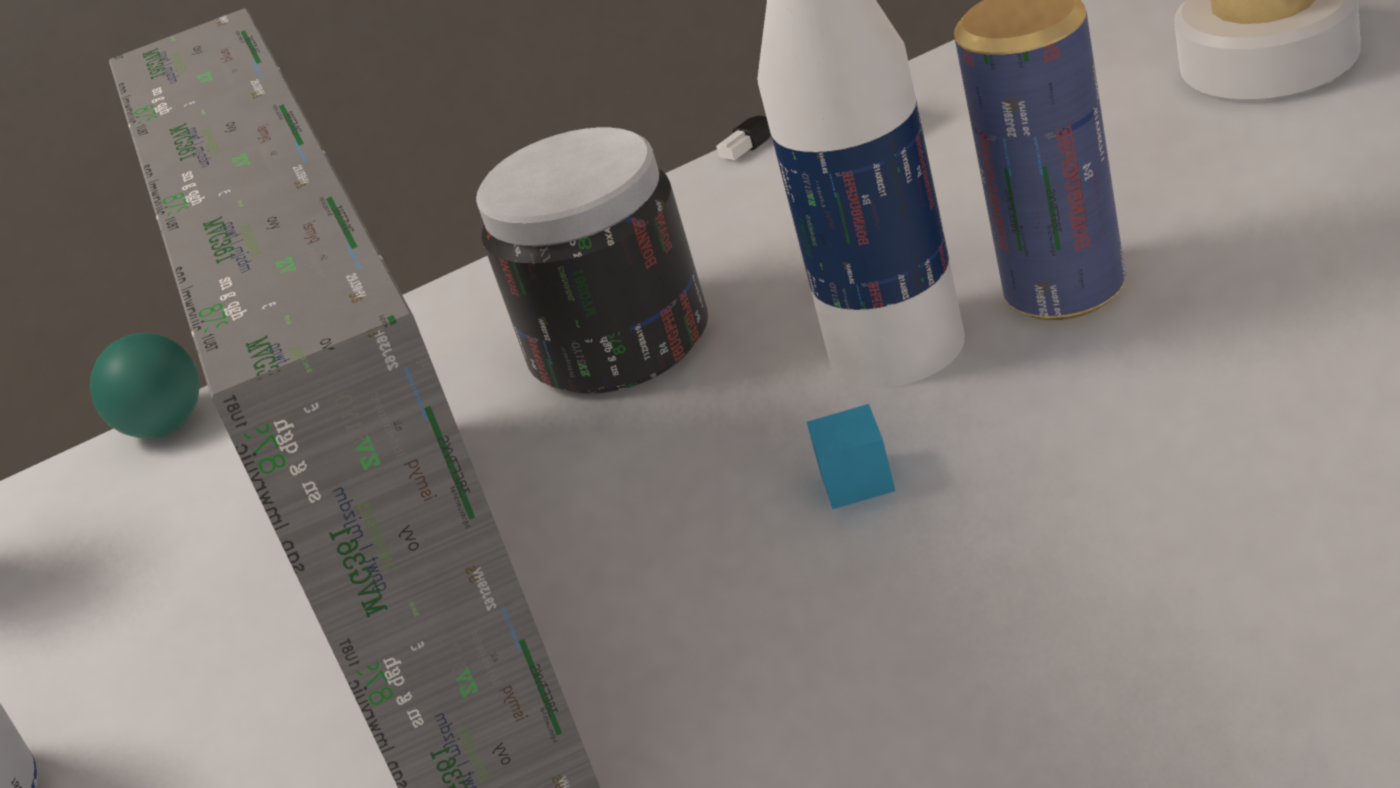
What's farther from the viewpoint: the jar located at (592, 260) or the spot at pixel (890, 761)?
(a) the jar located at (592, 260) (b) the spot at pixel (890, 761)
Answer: (a)
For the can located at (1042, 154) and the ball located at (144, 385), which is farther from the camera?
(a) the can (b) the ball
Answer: (b)
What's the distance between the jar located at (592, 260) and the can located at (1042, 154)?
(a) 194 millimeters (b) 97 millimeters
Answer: (a)
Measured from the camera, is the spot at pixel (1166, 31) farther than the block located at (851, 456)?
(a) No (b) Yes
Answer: (b)
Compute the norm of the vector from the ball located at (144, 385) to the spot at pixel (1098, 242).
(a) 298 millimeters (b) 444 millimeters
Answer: (b)
